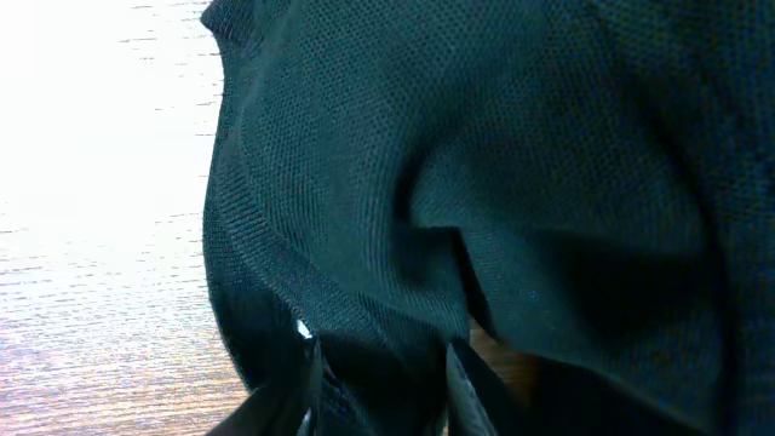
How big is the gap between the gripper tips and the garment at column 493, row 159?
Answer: The fingertips are 0.054 m from the garment at column 493, row 159.
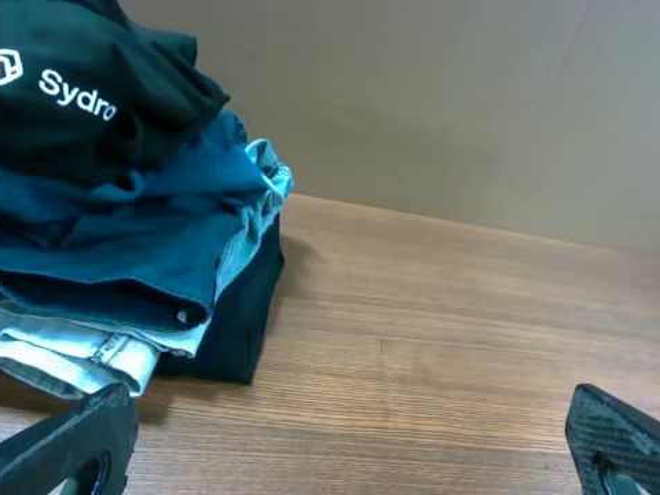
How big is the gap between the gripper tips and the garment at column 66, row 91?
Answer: The fingertips are 0.223 m from the garment at column 66, row 91.
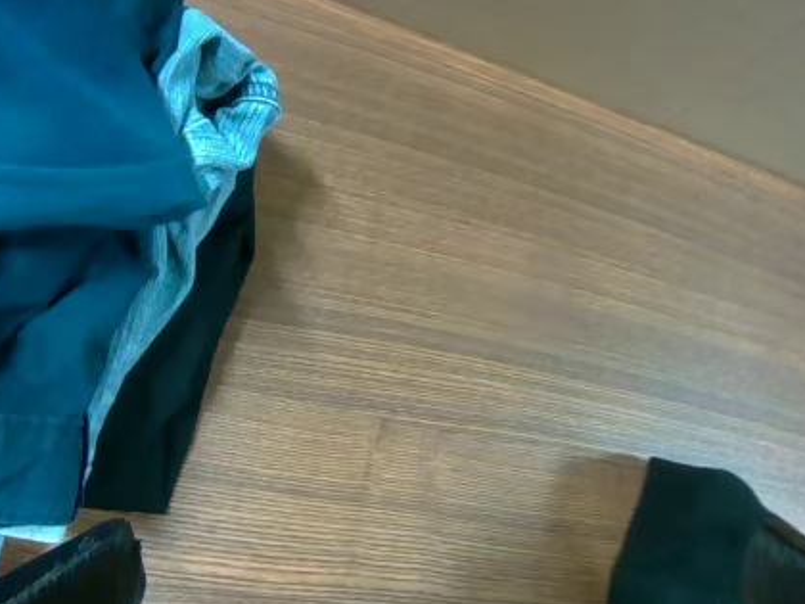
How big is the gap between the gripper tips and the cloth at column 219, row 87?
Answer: The fingertips are 0.268 m from the cloth at column 219, row 87.
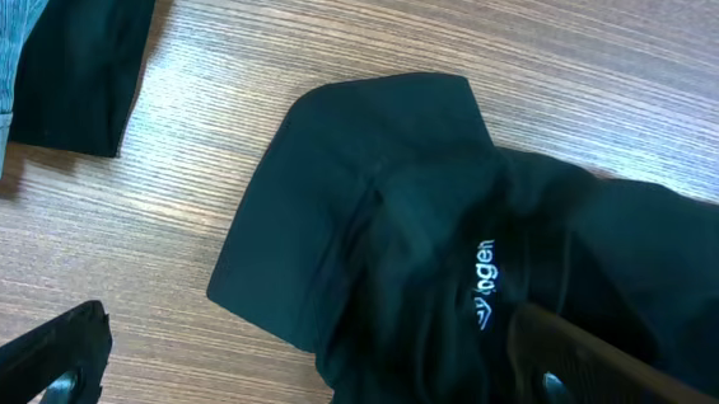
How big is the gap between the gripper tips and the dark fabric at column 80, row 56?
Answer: The fingertips are 0.168 m from the dark fabric at column 80, row 56.
